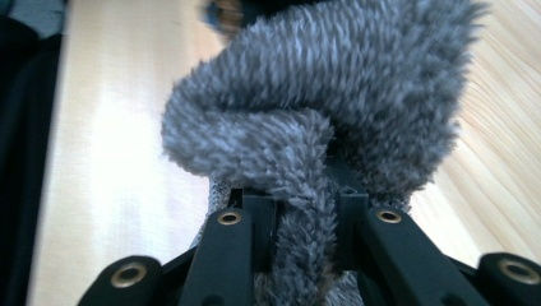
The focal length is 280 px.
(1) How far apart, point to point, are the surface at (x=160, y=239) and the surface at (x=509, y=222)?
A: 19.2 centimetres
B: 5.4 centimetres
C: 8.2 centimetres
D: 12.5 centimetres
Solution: A
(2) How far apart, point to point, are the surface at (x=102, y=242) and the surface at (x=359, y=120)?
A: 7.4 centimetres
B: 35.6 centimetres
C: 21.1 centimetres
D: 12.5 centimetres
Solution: D
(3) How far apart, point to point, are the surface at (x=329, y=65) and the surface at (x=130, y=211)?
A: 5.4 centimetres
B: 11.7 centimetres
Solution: B
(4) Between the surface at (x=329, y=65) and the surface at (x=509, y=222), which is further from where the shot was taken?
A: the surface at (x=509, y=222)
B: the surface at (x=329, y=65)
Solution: A
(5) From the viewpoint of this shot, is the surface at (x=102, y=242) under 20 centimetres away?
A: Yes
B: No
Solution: A
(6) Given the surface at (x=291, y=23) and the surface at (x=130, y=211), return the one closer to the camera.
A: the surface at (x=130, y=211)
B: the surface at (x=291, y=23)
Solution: B
